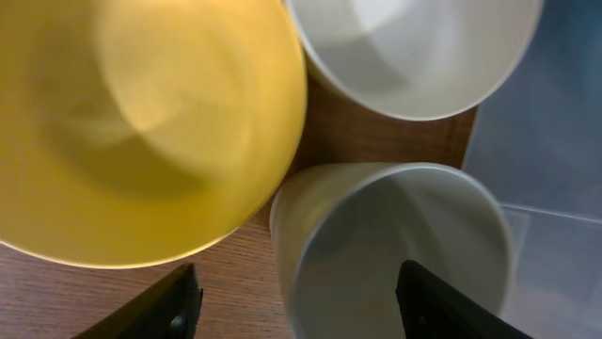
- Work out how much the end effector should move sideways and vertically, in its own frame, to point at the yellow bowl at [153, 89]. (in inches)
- Move 2.6 in to the left and 1.7 in up.
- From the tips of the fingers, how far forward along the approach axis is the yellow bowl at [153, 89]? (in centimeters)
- About 6.9 cm, forward only.
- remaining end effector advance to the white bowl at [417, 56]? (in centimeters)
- Roughly 11.2 cm ahead of the tips.
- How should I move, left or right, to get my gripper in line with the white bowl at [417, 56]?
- I'm going with right.
